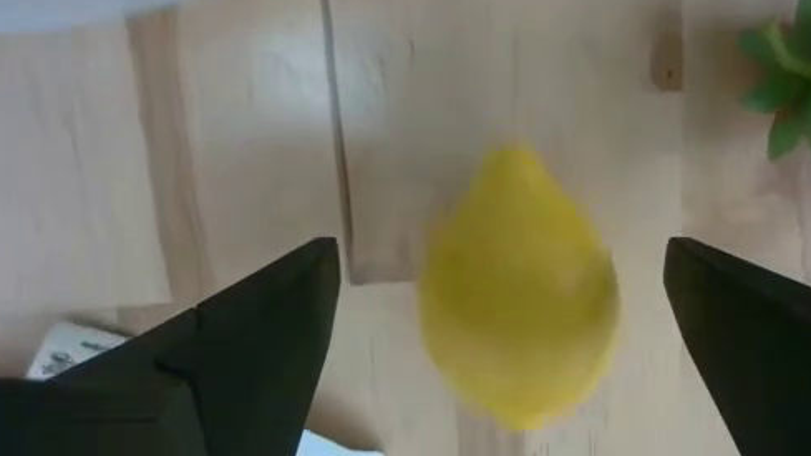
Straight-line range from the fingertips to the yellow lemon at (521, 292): 0.007 meters.
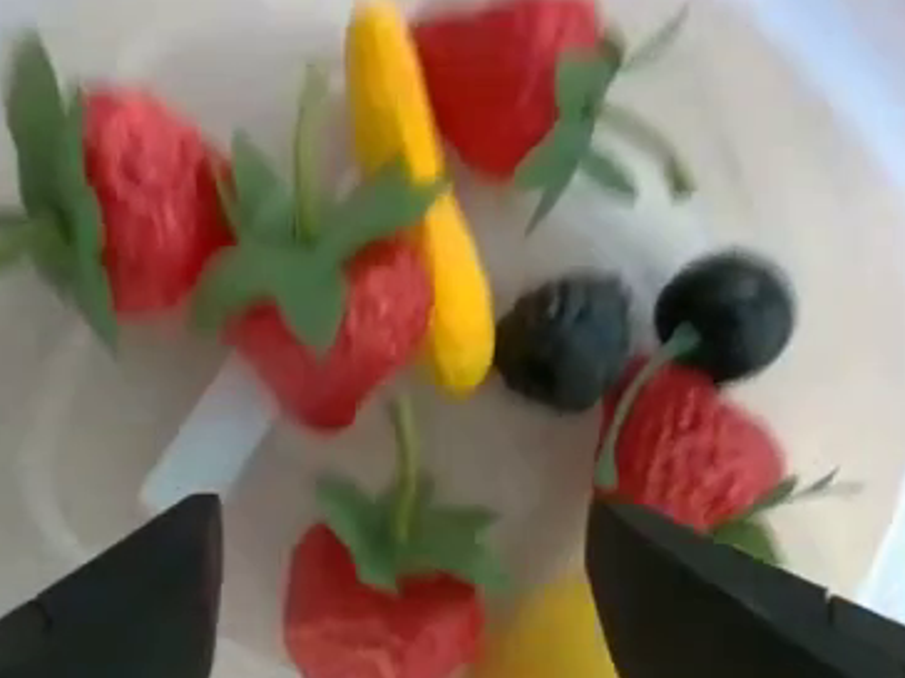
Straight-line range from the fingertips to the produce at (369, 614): 0.024 meters.
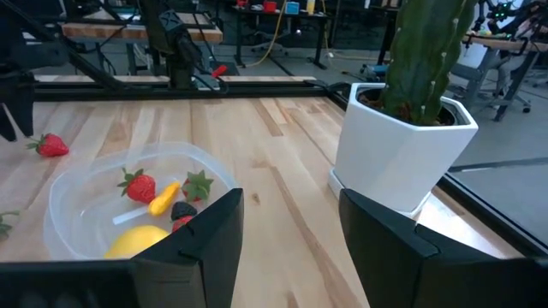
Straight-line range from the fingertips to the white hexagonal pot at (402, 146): 0.202 meters.
